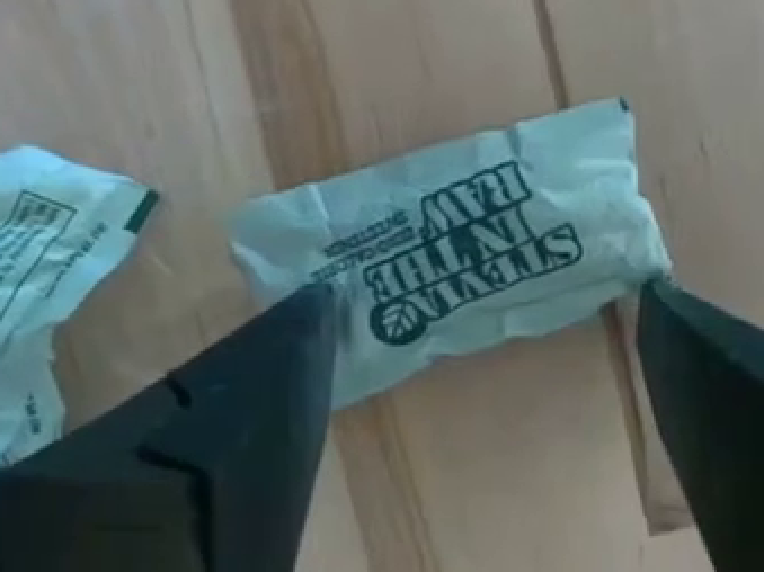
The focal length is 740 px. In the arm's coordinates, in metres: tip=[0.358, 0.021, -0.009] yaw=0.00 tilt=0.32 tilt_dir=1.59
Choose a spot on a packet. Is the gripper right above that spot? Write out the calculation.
Packet: at (598, 183)
Spot straight below the gripper: (504, 325)
Offset right in the picture ≈ 0.012 m
Offset up in the picture ≈ 0.022 m
Picture right, in the arm's axes = (cos(yaw), sin(yaw)) = (cos(0.00), sin(0.00)) = (1.000, 0.000)
Picture up, in the arm's axes = (-sin(yaw), cos(yaw)) = (0.000, 1.000)
Move = offset right * picture right + offset up * picture up = 0.012 * (1.000, 0.000) + 0.022 * (0.000, 1.000) = (0.012, 0.022) m
Goal = tip + move = (0.358, 0.021) + (0.012, 0.022) = (0.370, 0.043) m
Length of the move = sqrt(0.012^2 + 0.022^2) = 0.025 m
Lined up (within 0.02 m)? 0.025 >= 0.02, so no
